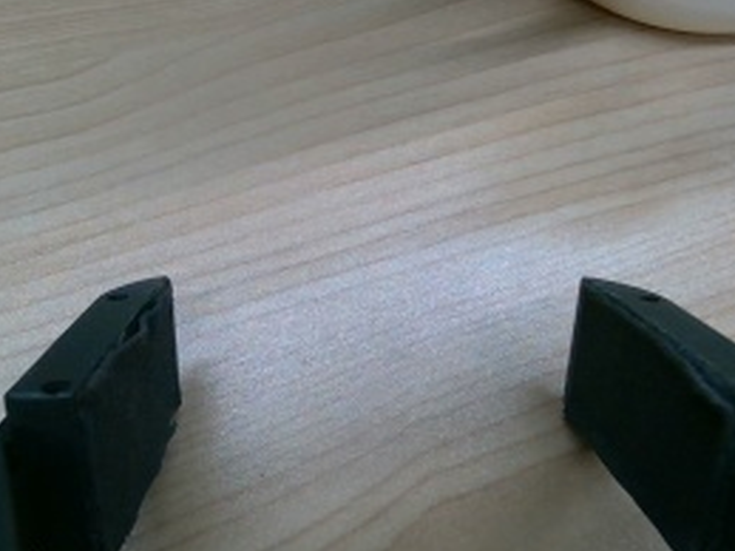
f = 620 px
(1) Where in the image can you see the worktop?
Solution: (x=140, y=129)
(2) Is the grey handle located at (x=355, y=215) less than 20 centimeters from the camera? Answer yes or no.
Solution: There isn't a grey handle in this view.
